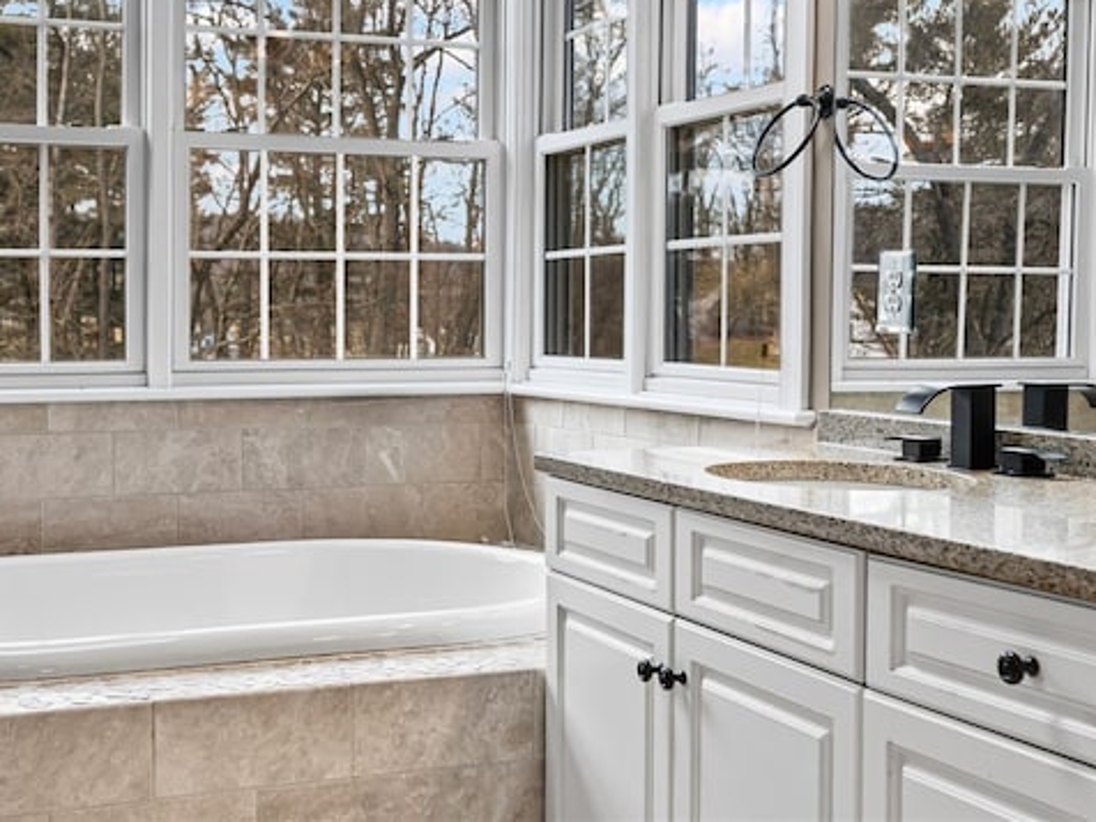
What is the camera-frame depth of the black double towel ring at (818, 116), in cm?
279.7
